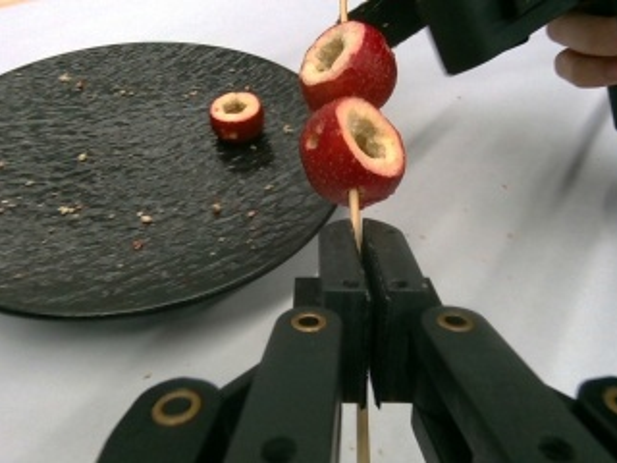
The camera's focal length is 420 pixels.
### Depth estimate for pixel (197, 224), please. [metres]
Along the camera's viewing axis, pixel (197, 224) is 0.190 meters out.

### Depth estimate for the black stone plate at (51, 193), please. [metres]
Along the camera's viewing axis, the black stone plate at (51, 193) is 0.197 meters out.

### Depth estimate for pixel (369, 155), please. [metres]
Along the camera's viewing axis, pixel (369, 155) is 0.101 meters out.

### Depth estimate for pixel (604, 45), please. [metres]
Along the camera's viewing axis, pixel (604, 45) is 0.167 meters out.

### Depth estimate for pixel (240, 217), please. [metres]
Along the camera's viewing axis, pixel (240, 217) is 0.194 meters out.

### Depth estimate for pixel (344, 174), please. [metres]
Along the camera's viewing axis, pixel (344, 174) is 0.097 meters out.

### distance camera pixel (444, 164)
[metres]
As far as I can tell, pixel (444, 164) is 0.251 meters from the camera.

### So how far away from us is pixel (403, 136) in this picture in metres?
Pixel (403, 136) sits 0.269 meters from the camera.

